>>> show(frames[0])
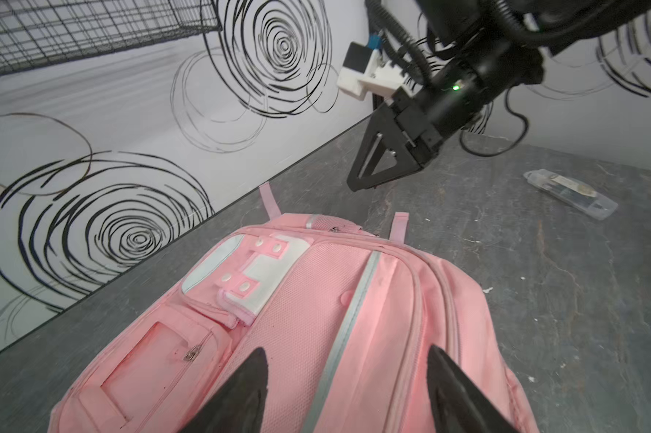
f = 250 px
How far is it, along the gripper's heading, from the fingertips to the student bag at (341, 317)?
approximately 92 millimetres
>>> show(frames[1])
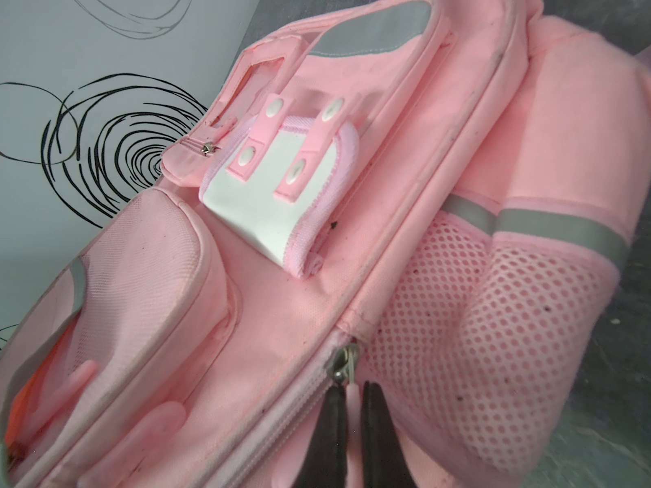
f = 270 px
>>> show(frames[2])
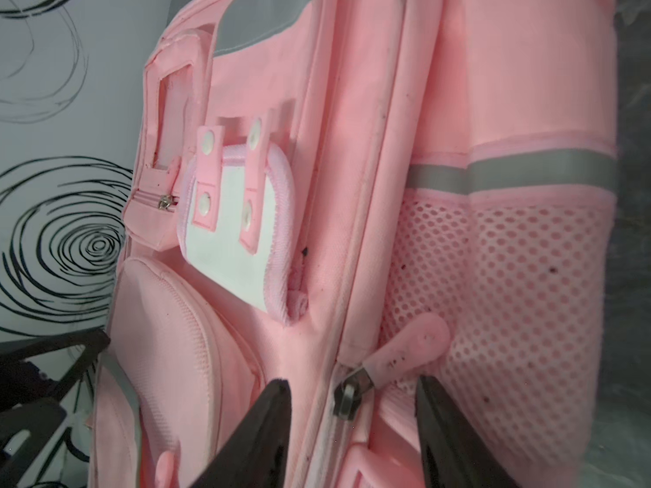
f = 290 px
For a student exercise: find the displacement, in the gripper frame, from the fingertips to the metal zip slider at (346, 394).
0 millimetres left, 5 millimetres down, 2 millimetres forward
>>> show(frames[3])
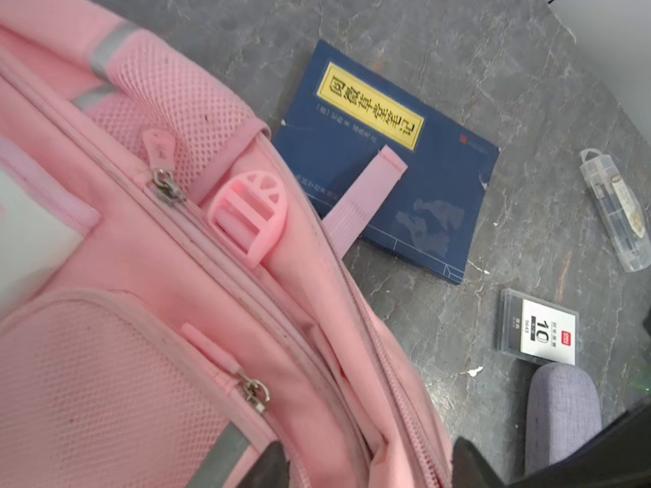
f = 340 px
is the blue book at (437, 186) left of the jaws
no
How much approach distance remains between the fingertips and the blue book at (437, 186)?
approximately 234 millimetres
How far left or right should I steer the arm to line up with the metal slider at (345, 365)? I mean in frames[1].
1 millimetre left
